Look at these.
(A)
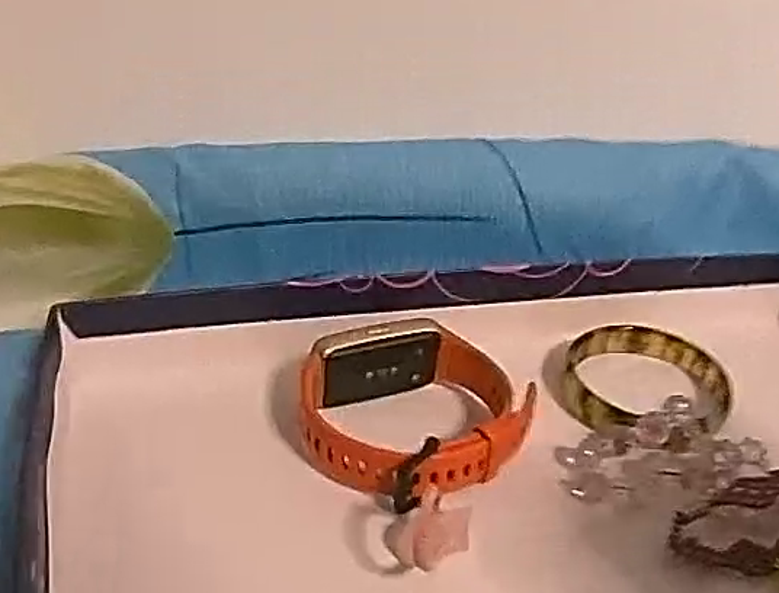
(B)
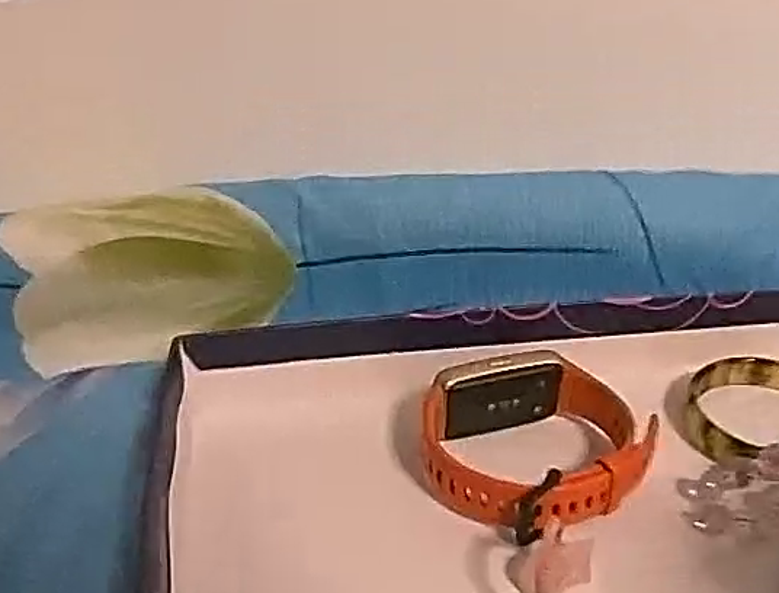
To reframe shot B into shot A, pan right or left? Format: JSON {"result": "right"}
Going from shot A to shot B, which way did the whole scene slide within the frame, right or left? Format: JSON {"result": "right"}
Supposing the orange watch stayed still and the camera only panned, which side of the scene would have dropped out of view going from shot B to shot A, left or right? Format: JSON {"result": "left"}
